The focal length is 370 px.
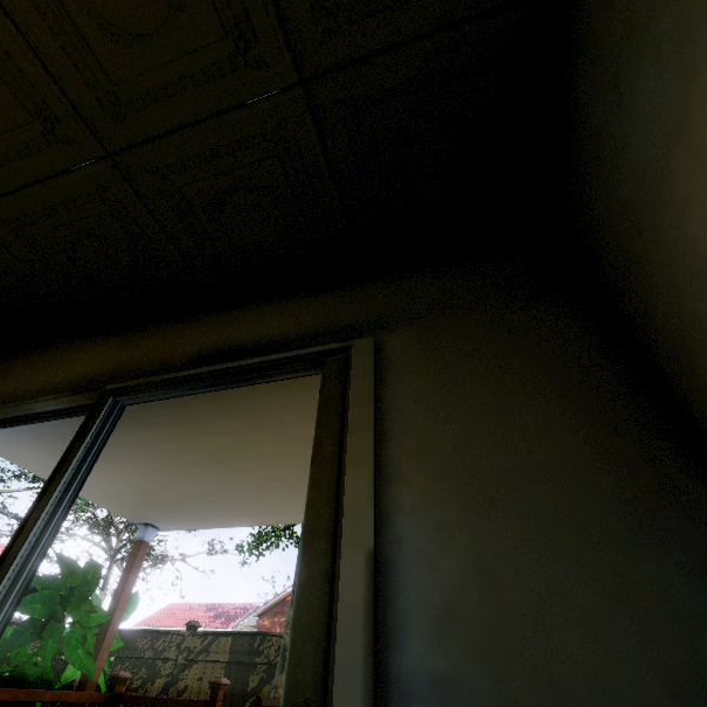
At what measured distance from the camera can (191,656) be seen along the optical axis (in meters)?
8.87

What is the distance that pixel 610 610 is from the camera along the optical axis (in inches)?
34.4

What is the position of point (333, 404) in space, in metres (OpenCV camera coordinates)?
(-0.08, 0.21, 1.49)

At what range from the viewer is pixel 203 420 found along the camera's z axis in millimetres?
2901

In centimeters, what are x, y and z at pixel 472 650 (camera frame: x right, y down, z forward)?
(28, 70, 90)

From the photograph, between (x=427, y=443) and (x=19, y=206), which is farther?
(x=19, y=206)

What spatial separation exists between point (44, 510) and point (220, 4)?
2127mm

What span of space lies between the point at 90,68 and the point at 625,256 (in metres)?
2.17

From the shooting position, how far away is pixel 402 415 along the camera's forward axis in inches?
54.2

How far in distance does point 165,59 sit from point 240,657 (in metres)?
10.9

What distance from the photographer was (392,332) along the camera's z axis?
168cm

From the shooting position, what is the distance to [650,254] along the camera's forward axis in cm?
109

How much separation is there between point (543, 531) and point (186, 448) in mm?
3008

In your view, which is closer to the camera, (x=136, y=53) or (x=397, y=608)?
(x=397, y=608)

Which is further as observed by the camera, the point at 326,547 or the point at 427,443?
the point at 427,443

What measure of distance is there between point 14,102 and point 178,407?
1.92 m

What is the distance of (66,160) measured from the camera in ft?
5.85

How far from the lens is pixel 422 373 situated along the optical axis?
148 cm

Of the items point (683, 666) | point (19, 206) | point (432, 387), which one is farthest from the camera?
point (19, 206)

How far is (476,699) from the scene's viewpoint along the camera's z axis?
0.84m

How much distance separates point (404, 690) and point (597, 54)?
73.2 inches

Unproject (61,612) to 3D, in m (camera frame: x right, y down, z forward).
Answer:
(-2.81, 2.49, 3.58)

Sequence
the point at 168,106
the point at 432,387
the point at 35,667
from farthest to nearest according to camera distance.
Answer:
the point at 35,667
the point at 168,106
the point at 432,387
